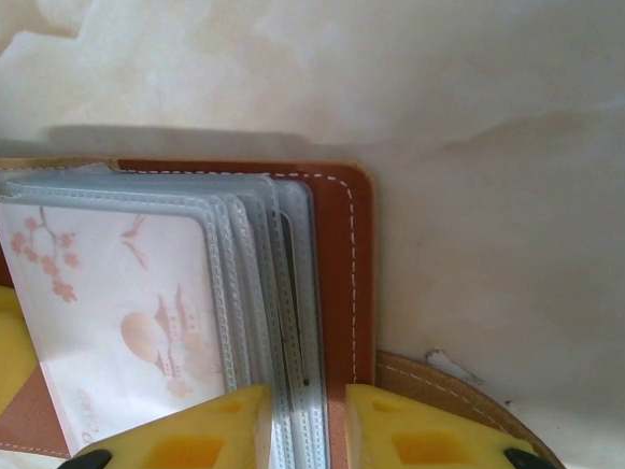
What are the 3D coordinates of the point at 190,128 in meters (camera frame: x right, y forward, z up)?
(-0.025, 0.088, 0.022)

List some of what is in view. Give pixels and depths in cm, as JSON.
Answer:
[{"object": "white credit card", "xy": [123, 315], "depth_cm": 9.0}]

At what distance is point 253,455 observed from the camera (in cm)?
6.7

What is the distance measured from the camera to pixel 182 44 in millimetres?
82

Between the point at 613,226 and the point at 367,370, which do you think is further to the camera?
the point at 367,370

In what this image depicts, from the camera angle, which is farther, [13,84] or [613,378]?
[13,84]

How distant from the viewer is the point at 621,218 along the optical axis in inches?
2.61

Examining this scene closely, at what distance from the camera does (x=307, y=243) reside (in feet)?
0.263

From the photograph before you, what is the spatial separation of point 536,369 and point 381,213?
42 mm

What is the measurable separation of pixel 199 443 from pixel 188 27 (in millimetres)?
75

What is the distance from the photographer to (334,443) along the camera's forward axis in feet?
0.316

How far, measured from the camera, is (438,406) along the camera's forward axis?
0.088 metres

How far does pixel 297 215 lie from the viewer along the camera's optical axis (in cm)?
7.9

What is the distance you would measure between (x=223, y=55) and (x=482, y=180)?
0.052 m

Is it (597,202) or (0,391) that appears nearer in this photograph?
(597,202)

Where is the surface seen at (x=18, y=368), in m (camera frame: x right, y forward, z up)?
(-0.072, 0.100, -0.033)

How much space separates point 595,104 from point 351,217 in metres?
0.041

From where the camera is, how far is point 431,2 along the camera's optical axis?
0.213ft
